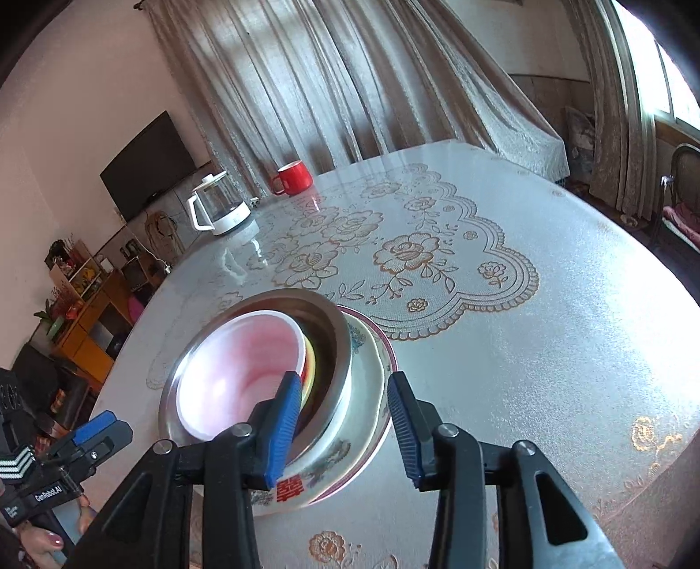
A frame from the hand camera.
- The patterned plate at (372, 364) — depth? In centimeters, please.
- Its depth is about 18.7 centimeters.
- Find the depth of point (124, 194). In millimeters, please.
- Estimated at 1749 millimeters.
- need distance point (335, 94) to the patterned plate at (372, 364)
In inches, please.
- Just about 73.8 inches.
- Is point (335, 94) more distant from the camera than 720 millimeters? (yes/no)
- Yes.
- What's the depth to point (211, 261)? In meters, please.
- Depth: 0.601 meters.
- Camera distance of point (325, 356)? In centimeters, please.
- Roughly 17.5 centimeters from the viewpoint.
